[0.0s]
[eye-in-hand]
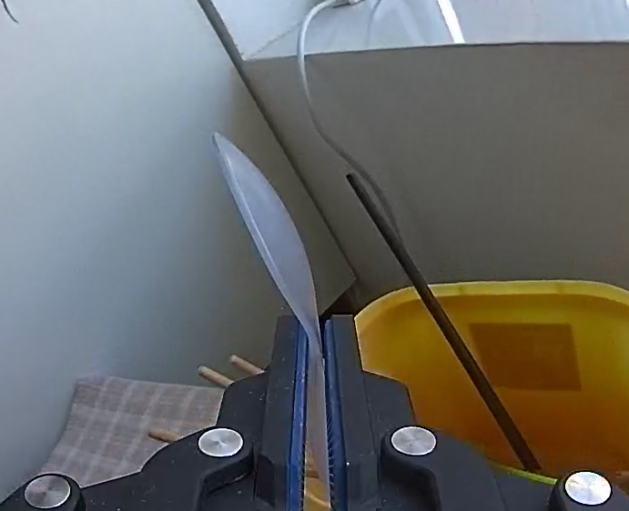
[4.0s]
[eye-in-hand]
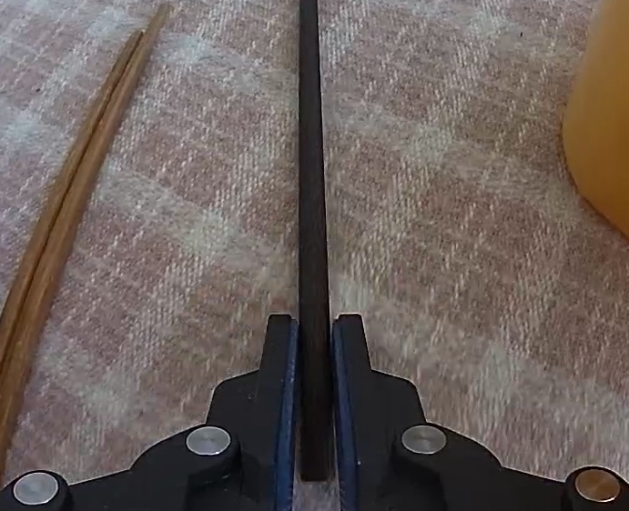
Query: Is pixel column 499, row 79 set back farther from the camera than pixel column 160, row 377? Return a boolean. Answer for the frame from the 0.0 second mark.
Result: false
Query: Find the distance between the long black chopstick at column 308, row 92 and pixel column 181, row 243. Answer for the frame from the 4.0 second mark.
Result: about 5.4 centimetres
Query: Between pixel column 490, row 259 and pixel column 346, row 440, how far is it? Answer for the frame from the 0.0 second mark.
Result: about 38.7 centimetres
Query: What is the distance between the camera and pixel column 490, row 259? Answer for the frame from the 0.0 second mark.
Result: about 44.6 centimetres
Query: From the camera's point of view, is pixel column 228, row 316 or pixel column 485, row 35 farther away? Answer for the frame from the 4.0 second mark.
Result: pixel column 485, row 35
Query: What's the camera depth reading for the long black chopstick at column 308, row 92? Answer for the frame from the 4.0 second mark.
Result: about 15.1 centimetres
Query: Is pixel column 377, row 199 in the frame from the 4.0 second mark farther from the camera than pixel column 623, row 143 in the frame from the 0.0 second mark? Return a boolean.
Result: false
